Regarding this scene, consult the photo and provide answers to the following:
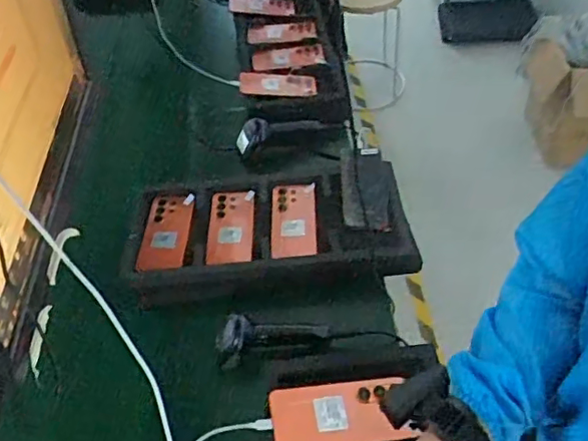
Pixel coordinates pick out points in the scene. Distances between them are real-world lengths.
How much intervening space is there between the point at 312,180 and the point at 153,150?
0.31 meters

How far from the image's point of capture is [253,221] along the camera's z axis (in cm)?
102.9

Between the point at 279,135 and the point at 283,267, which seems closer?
the point at 283,267

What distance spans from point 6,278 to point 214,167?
2.410 ft

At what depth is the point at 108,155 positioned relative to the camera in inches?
40.62

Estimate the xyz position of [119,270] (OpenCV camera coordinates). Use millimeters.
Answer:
(-290, 83, 958)

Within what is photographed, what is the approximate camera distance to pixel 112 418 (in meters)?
0.58

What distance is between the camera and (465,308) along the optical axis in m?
1.66

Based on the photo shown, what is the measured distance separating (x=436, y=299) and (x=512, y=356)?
4.075ft

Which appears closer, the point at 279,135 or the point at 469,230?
the point at 279,135

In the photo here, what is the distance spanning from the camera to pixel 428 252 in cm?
178.5

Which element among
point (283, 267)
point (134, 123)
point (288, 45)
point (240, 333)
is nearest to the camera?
point (240, 333)

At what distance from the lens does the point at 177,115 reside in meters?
1.16

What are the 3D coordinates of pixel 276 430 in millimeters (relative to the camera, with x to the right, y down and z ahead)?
(-19, 238, 651)

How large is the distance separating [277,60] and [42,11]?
2.826ft

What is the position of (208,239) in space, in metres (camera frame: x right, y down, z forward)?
(-0.151, 0.033, 1.018)

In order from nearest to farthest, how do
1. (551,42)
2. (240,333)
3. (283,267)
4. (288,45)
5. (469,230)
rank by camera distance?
(240,333) → (283,267) → (288,45) → (551,42) → (469,230)

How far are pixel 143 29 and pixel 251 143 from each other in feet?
1.03

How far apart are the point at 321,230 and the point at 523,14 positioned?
1281 mm

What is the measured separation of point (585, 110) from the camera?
155.3 cm

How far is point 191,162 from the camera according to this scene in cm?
112.2

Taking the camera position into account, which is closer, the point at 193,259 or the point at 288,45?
the point at 193,259

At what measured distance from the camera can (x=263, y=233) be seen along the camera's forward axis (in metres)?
1.01
